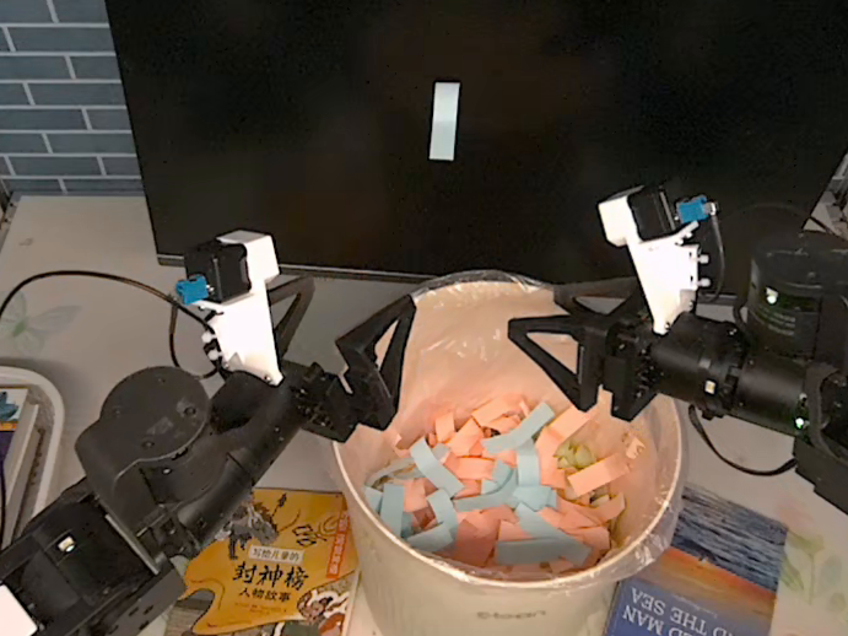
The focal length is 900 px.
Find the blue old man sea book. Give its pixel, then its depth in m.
(692, 613), 0.862 m
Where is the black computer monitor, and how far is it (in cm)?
(393, 107), 74.5 cm
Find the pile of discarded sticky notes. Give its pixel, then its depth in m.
(503, 485), 0.804 m
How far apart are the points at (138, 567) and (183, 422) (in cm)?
10.1
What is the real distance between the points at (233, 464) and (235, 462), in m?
0.004
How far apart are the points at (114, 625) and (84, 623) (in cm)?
1.9
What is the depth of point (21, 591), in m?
0.484
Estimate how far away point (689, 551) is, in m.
0.907
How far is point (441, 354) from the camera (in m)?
0.802
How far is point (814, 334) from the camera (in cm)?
49.4
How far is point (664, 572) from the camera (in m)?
0.881
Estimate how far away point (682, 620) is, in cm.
85.7
